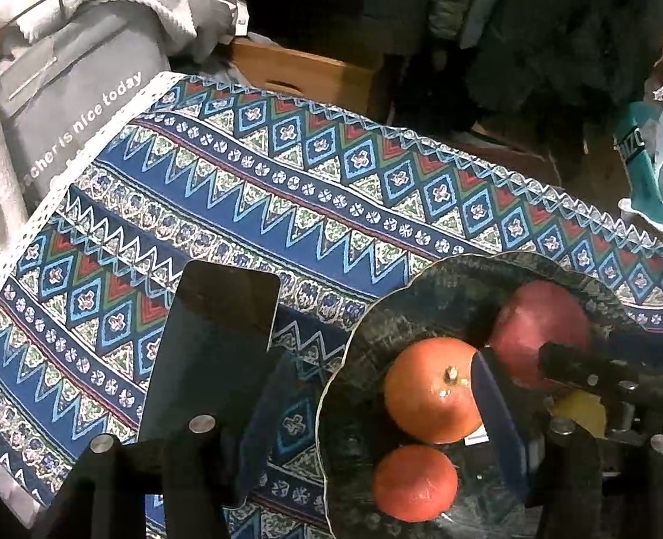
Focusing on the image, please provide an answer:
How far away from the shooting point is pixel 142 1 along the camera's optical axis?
24.9 centimetres

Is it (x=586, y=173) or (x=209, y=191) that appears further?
(x=586, y=173)

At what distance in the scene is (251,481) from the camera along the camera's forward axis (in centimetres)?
7.6

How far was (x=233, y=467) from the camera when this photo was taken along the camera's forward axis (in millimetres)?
70

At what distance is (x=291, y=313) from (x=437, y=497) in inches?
5.97

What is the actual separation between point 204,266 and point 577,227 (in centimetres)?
31.6

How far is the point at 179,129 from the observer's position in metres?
0.284

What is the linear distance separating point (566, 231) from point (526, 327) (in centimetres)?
15.0

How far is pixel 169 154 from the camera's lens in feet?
0.913

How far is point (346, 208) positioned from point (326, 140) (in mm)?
65

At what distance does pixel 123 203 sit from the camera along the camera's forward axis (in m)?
0.261

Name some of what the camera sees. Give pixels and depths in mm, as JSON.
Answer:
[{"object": "dark phone", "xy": [216, 345], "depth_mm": 225}, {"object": "patterned tablecloth", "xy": [264, 178], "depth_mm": 290}, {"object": "dark patterned plate", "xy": [417, 285], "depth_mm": 222}, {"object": "red apple", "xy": [537, 326], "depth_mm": 177}]

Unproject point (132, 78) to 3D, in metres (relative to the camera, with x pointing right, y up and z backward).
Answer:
(-0.225, 0.202, -0.315)

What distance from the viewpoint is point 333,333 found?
0.247 m

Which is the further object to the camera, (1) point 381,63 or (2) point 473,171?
(1) point 381,63

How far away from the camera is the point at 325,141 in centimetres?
29.7

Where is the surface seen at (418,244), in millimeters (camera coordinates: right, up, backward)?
(67, 19, -274)

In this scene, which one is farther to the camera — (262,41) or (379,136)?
(262,41)
